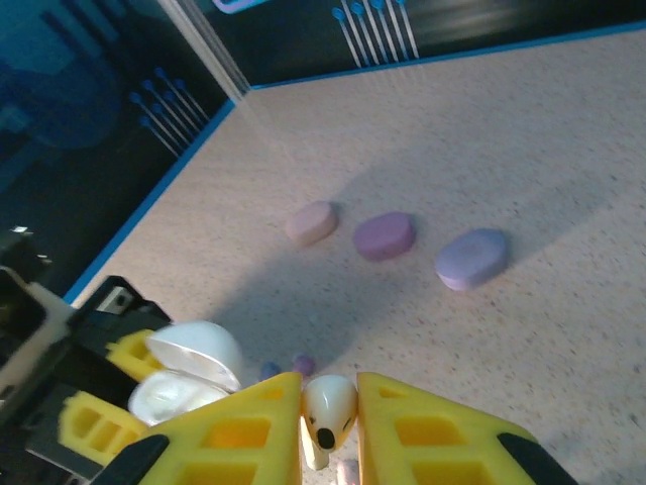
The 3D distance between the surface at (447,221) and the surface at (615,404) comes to 19.9 cm.
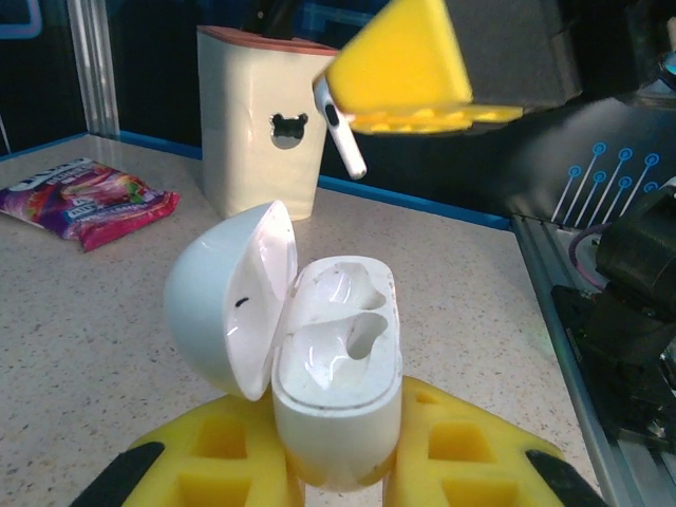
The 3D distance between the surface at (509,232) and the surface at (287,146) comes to 34.8 cm.
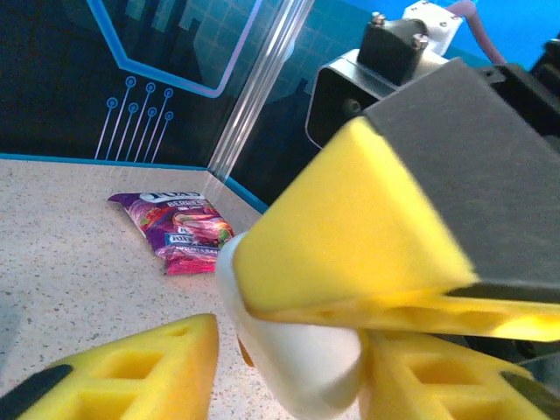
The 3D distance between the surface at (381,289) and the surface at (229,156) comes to 73.2 cm.
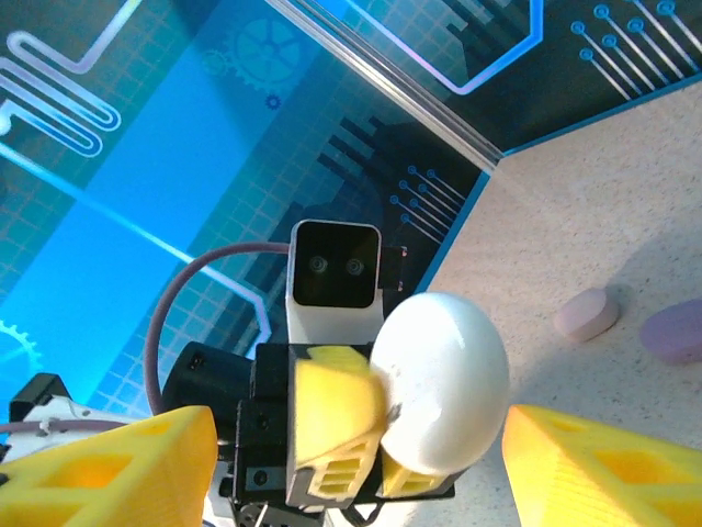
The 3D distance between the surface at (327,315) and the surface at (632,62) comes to 59.0 cm.
